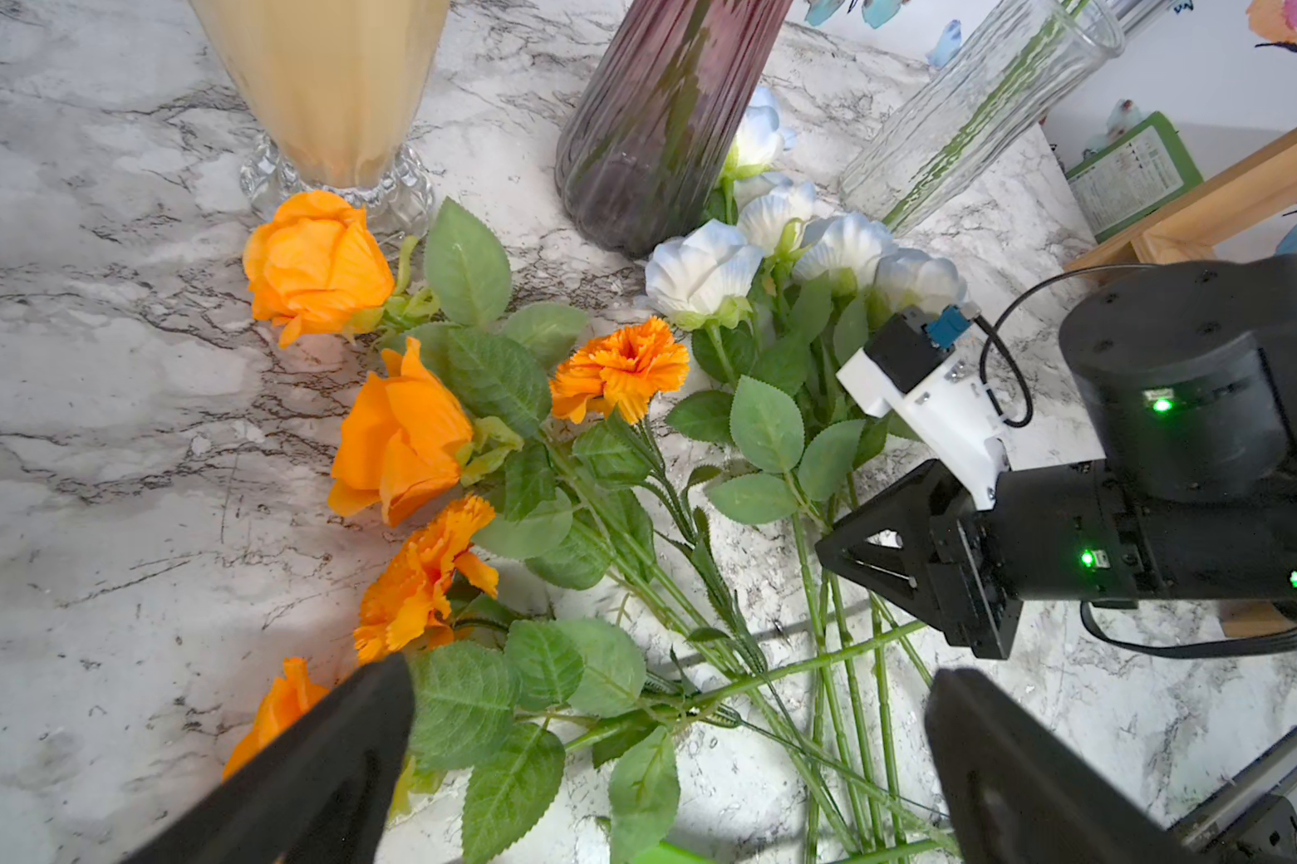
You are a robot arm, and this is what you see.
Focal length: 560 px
Tell me whether the orange marigold @ <629, 367> needs to go down or up in the image to reach the purple vase @ <646, 139>. -> Up.
I'm curious, is the orange marigold @ <629, 367> wider than 1.6 centimeters? Write 1 for yes and 0 for no. -> 1
